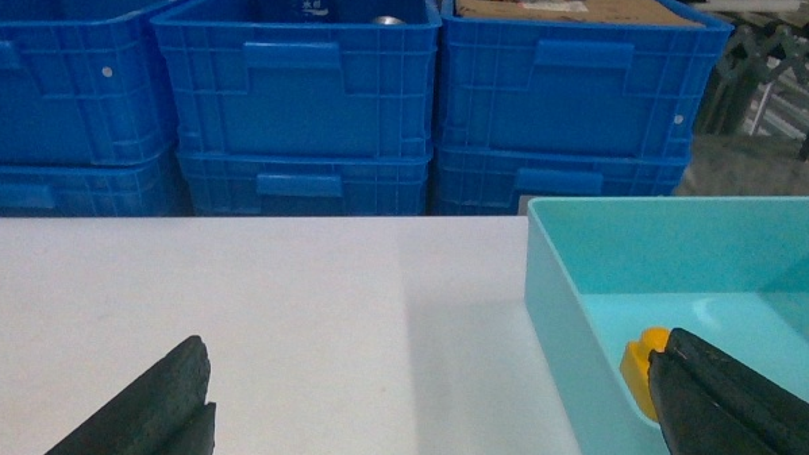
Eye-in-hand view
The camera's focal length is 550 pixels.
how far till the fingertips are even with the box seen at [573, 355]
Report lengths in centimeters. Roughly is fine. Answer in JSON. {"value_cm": 19}
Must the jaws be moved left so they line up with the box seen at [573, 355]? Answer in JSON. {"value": false}
